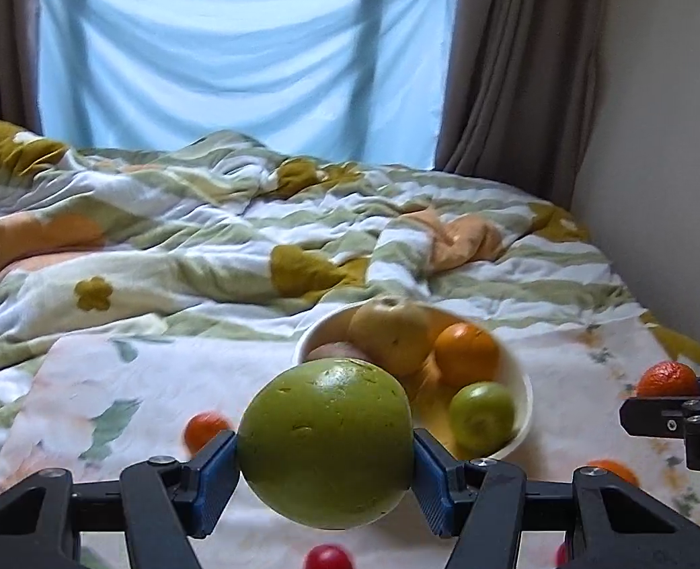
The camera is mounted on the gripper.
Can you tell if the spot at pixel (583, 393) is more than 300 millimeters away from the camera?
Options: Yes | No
Yes
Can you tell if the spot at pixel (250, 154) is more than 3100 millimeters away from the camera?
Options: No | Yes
No
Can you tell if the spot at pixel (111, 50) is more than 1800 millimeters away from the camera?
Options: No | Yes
No
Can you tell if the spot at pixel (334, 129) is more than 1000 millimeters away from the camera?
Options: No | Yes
Yes
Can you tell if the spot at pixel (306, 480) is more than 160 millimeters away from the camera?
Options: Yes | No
No
